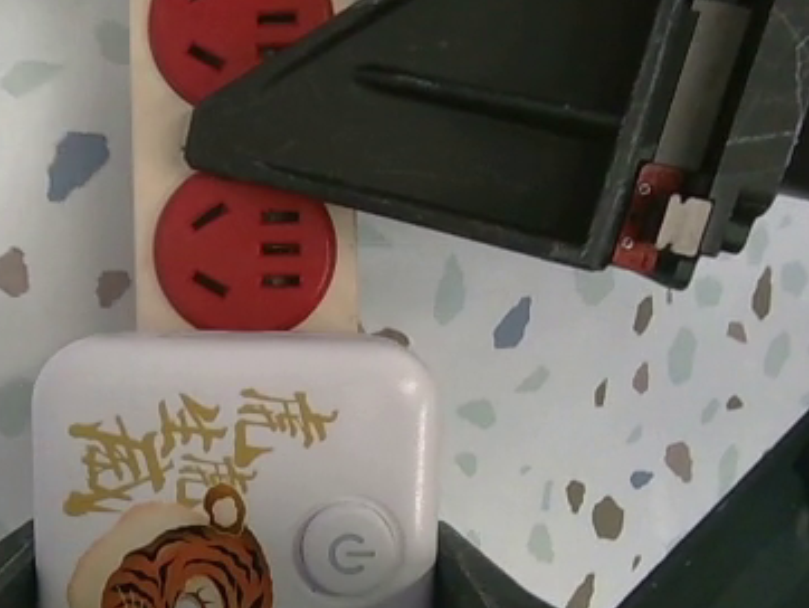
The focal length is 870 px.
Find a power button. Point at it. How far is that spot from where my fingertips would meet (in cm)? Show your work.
Where the fingertips would meet: pixel (238, 538), depth ~ 14.8 cm
Power button: pixel (349, 548), depth ~ 11.8 cm
Ahead = object depth - fingertip depth = 11.8 - 14.8 = -3.0 cm
Right of the fingertips ~ 1.7 cm
Down from the fingertips ~ -0.3 cm
Straight-line distance = sqrt(ahead**2 + right**2 + down**2) = sqrt((-3.0)**2 + 1.7**2 + (-0.3)**2) = 3.5 cm
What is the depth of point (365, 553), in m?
0.119
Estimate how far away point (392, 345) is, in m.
0.123
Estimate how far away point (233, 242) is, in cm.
16.9
